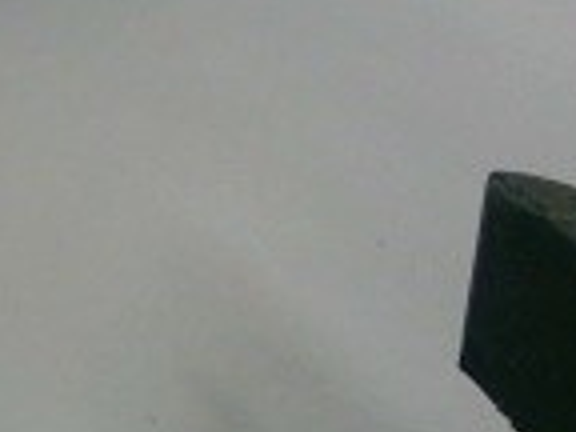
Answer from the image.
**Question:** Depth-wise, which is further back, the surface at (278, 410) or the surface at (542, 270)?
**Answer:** The surface at (278, 410)

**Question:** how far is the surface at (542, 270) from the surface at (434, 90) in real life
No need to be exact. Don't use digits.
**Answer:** Twelve centimetres

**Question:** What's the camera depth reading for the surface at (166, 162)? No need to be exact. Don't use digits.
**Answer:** Twenty-one centimetres

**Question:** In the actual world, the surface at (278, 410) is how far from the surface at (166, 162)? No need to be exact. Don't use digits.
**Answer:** Seven centimetres

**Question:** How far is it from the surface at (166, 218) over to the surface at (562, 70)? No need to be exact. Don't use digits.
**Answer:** Ten centimetres

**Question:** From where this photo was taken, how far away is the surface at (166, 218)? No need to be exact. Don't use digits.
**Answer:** Nineteen centimetres

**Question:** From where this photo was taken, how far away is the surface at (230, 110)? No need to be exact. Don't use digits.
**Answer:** Twenty-one centimetres

